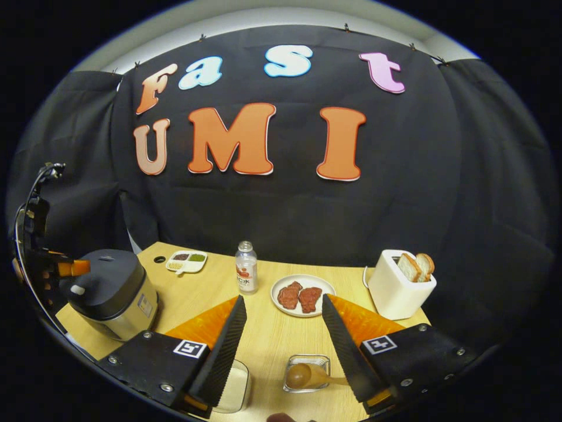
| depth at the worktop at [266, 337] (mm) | 366 |
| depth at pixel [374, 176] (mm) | 639 |
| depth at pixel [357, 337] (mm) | 74 |
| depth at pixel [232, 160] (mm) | 692 |
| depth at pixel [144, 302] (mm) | 300 |
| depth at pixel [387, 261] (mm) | 473 |
